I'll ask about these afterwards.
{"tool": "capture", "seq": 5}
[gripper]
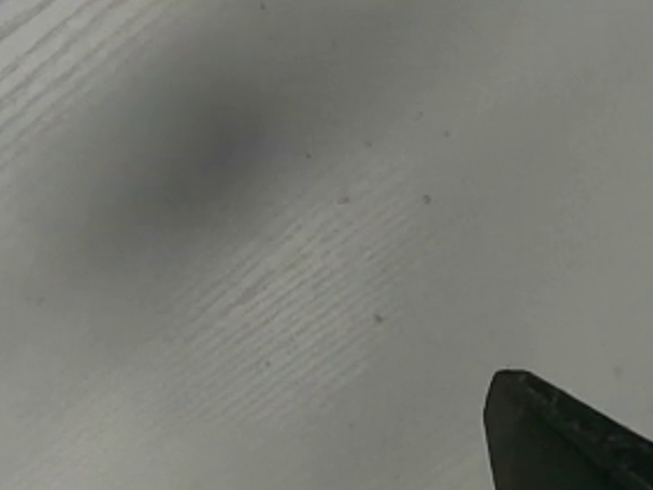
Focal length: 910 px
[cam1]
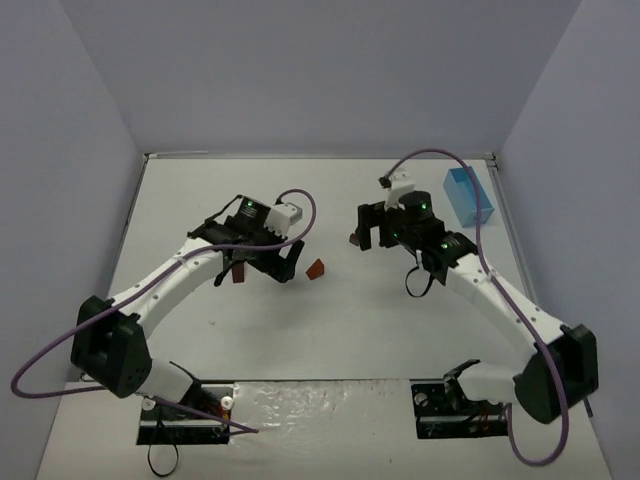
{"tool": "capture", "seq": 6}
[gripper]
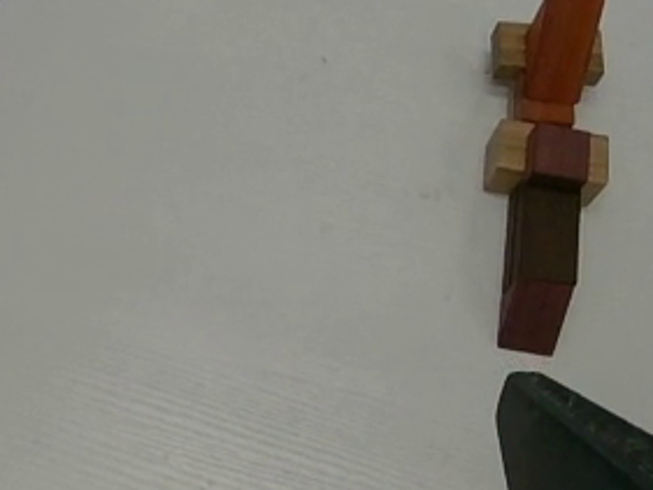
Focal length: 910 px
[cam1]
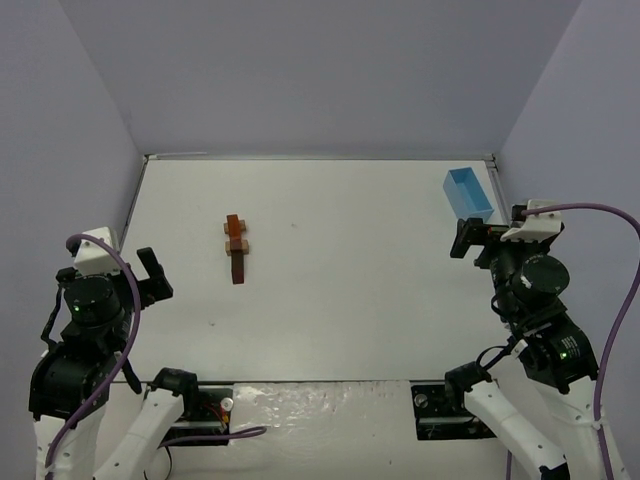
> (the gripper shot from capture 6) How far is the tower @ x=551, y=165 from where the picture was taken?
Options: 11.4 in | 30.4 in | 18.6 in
18.6 in
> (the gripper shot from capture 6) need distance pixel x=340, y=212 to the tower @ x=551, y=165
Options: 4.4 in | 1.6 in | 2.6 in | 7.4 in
4.4 in
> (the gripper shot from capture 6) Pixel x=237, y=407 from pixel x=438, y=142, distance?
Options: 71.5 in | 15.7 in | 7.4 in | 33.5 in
7.4 in
